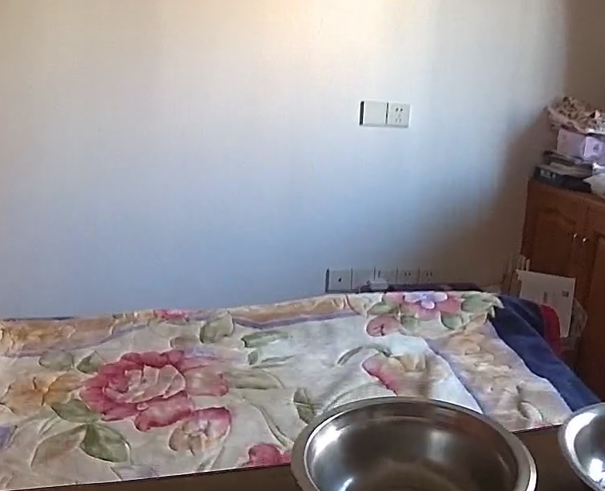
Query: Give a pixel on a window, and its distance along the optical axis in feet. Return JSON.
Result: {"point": null, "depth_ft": null}
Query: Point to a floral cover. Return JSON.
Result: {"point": [153, 390]}
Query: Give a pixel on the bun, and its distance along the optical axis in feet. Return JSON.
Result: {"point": null, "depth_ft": null}
